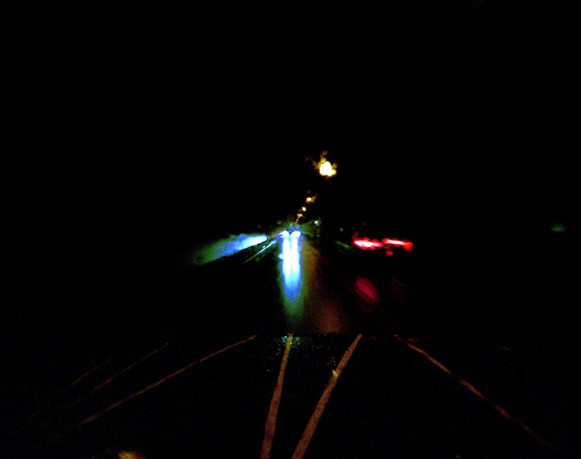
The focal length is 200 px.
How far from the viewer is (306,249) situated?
55.7 feet

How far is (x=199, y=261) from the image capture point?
25.5 feet

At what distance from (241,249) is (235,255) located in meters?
1.86

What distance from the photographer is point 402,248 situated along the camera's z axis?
610 centimetres

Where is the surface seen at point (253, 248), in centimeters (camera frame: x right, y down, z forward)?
(-313, 136, 1670)

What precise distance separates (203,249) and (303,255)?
6343mm

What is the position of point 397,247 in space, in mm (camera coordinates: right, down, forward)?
(3224, 465, 6189)

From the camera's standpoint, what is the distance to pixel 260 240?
22433mm

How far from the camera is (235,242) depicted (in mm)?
13019

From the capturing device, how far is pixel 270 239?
31796mm

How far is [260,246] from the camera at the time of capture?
18.5m

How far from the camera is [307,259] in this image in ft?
36.2

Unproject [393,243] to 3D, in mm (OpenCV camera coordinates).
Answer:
(3079, 365, 6161)

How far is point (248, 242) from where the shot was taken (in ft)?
54.2

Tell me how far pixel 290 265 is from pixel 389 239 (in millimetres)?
4610
